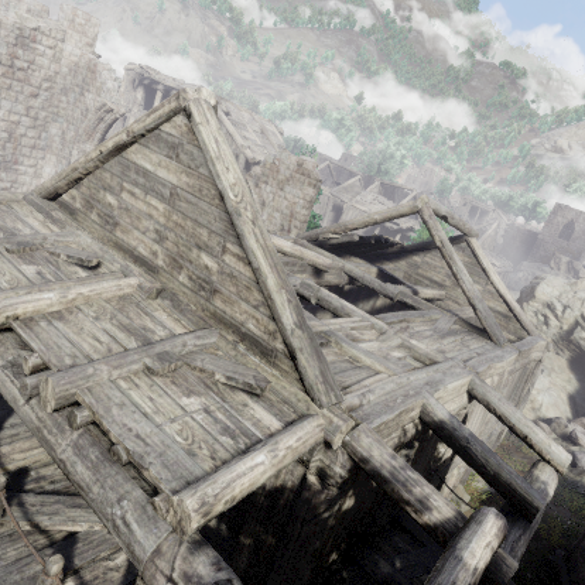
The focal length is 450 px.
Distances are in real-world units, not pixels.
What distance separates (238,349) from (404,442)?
3.06m

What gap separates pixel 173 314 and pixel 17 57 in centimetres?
2169

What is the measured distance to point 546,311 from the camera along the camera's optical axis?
82.4ft

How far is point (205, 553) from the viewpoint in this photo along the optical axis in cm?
426

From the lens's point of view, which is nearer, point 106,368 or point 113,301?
point 106,368

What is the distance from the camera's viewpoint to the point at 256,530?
629 centimetres

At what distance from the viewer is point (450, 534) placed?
4.79 m

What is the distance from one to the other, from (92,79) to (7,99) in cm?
386

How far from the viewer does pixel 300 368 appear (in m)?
6.07

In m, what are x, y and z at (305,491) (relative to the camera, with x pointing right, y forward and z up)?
(0.19, 5.76, -2.61)

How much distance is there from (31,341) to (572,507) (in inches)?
691

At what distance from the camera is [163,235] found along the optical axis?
8.07 m

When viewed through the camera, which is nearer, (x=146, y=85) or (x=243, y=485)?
(x=243, y=485)

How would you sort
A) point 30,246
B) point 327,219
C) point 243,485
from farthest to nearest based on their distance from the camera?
1. point 327,219
2. point 30,246
3. point 243,485

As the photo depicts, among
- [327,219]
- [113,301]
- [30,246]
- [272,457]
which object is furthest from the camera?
[327,219]

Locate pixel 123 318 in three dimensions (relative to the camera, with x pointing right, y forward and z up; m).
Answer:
(-2.46, 7.03, -0.42)

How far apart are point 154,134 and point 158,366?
4.23m

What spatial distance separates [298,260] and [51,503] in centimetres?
928

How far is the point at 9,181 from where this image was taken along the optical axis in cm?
2490

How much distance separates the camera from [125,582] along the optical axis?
615cm

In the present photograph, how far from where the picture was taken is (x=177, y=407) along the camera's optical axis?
5.62 metres

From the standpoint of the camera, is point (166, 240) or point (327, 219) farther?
point (327, 219)

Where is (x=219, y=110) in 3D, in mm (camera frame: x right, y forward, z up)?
(-5056, 34738, 13088)
